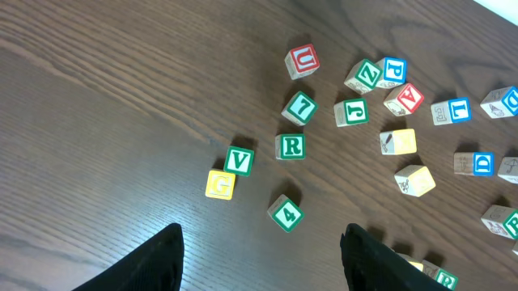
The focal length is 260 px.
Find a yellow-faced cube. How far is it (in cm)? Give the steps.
Position in the image: (222, 180)
Opposite edges: (218, 198), (223, 171)
Apparent span = √((223 − 218)² + (198 − 171)²) = 27 px
Real span ≈ 3.0 cm
Depth = focal length × real span / apparent span = 260 × 3.0 / 27 = 28.9 cm
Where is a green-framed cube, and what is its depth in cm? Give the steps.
Position in the image: (239, 156)
Opposite edges: (226, 158), (252, 164)
Apparent span = √((252 − 226)² + (164 − 158)²) = 27 px
Real span ≈ 3.1 cm
Depth = focal length × real span / apparent span = 260 × 3.1 / 27 = 29.9 cm
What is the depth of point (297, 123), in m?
0.33
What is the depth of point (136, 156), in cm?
31.7
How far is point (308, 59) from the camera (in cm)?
31.6
